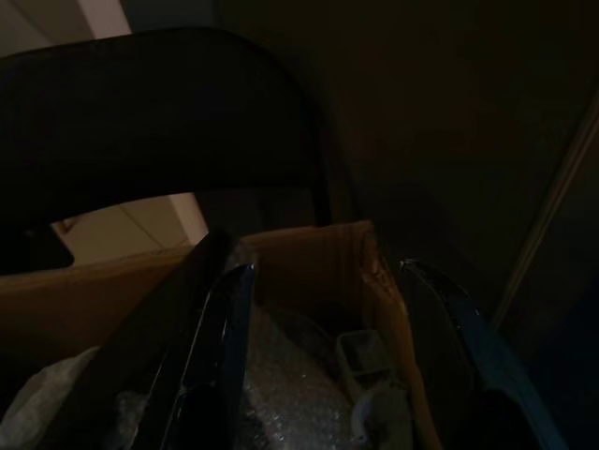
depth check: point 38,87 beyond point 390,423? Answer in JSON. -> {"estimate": true}
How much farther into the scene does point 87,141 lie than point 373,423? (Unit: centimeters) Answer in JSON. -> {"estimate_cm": 12.4}
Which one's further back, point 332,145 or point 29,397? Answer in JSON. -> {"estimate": "point 332,145"}
